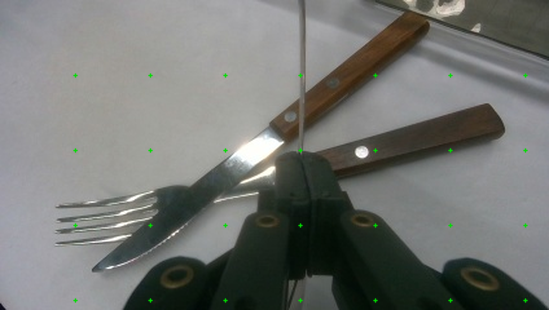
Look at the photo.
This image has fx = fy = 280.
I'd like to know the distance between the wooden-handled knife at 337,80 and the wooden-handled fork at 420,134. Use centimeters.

The wooden-handled knife at 337,80 and the wooden-handled fork at 420,134 sit about 4.7 centimetres from each other.

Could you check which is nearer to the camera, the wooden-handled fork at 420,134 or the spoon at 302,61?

Of the wooden-handled fork at 420,134 and the spoon at 302,61, the camera is closer to the wooden-handled fork.

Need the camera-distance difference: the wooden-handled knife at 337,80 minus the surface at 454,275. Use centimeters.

The depth gap between the surface at 454,275 and the farther wooden-handled knife at 337,80 is 8.7 centimetres.

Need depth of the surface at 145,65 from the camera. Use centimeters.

Seen from the camera, the surface at 145,65 lies at a depth of 17.9 centimetres.

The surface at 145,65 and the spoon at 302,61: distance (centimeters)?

The actual distance between the surface at 145,65 and the spoon at 302,61 is close to 10.0 centimetres.

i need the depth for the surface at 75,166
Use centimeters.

The z-distance from the camera to the surface at 75,166 is 16.0 centimetres.

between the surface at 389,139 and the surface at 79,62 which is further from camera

Between the surface at 389,139 and the surface at 79,62, the one lying at greater depth is the surface at 79,62.

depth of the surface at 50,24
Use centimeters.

The surface at 50,24 lies at roughly 21.0 centimetres from the camera.

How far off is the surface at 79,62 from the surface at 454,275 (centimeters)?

The estimated distance from the surface at 79,62 to the surface at 454,275 is 23.3 centimetres.

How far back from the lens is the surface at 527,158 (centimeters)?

The camera is separated from the surface at 527,158 by 12.2 centimetres.

